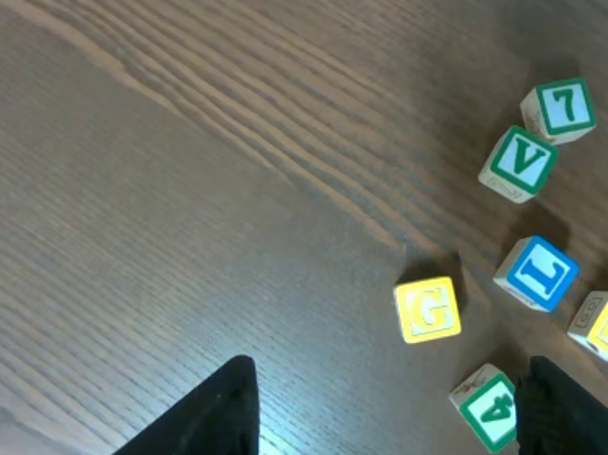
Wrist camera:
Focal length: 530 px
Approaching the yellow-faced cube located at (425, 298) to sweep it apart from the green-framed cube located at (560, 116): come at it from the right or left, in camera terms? Right.
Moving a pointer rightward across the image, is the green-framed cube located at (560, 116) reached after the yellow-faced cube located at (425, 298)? Yes.
